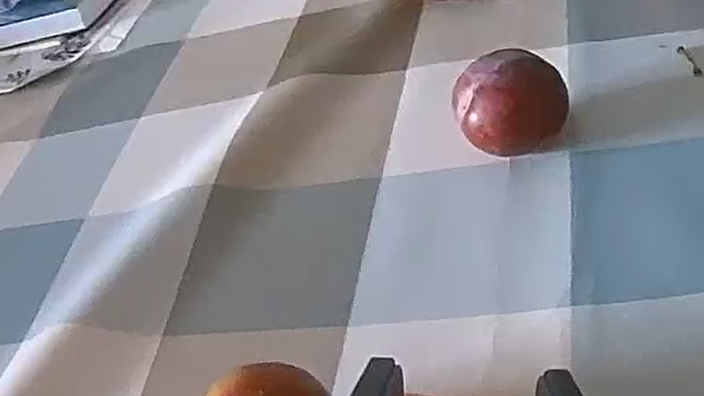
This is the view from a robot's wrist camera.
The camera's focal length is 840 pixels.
- In image pixels, stepping by dx = x of the brownish egg-shaped fruit located at (510, 99) minus x of the red fruit located at (249, 390) moves you which way, right or left?
= right
- Would denying that the red fruit located at (249, 390) is to the right of the brownish egg-shaped fruit located at (510, 99) be a mistake?
= no
